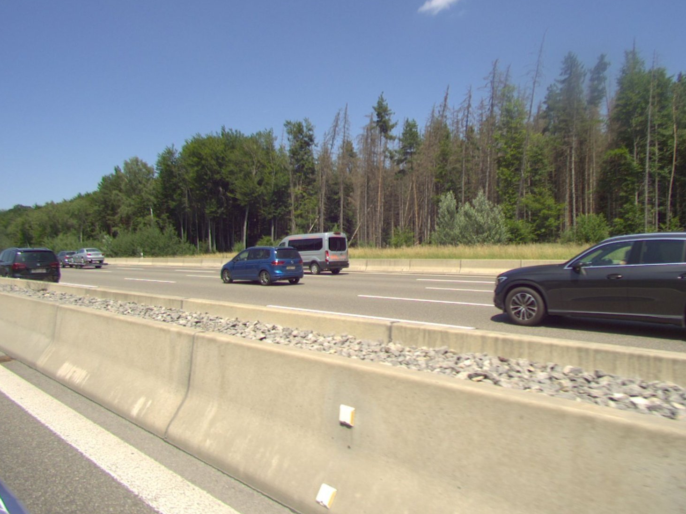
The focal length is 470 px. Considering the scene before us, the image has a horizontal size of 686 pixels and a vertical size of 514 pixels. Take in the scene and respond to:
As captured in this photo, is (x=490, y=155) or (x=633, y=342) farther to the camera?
(x=490, y=155)

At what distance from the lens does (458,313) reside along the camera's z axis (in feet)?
34.3

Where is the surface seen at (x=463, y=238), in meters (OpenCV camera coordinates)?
(11.43, -1.71, 43.90)

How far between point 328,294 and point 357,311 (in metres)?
4.70

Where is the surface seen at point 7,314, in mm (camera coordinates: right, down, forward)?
(-5592, 931, 7989)

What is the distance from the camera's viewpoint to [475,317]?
9.72 metres

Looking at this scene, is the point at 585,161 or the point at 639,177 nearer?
the point at 639,177

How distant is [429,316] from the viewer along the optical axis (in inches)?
396

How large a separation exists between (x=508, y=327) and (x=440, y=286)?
9807mm

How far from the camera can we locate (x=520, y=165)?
50345mm

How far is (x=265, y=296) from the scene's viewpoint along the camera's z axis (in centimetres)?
1566

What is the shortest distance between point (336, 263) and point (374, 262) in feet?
41.0

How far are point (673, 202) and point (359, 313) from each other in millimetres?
70408

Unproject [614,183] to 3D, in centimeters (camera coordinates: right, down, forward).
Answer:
(3088, -820, 5214)

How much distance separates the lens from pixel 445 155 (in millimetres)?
62718

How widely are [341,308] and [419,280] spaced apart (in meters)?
11.2

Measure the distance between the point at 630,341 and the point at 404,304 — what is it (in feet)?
20.1

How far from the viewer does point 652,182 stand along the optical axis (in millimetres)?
56478

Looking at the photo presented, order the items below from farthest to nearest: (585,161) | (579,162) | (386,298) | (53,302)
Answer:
(585,161) → (579,162) → (386,298) → (53,302)

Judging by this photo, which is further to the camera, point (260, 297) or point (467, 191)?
point (467, 191)

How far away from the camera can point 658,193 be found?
51887 millimetres

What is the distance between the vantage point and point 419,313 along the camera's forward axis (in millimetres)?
10824

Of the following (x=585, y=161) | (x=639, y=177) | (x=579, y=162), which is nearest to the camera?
(x=639, y=177)
